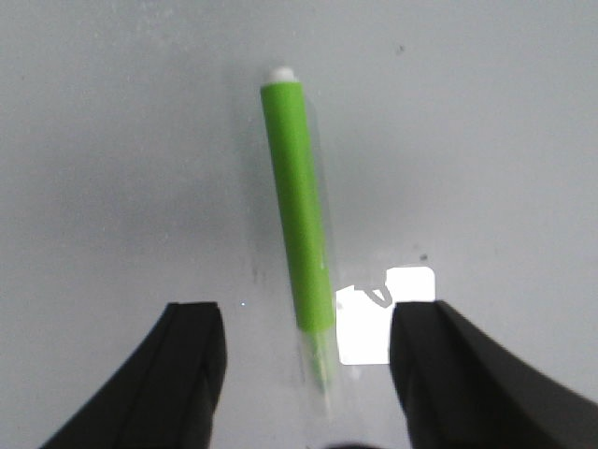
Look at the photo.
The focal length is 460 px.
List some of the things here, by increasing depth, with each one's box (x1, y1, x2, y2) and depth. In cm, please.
green pen: [261, 67, 336, 392]; 17.8 cm
white square piece: [336, 267, 435, 365]; 19.7 cm

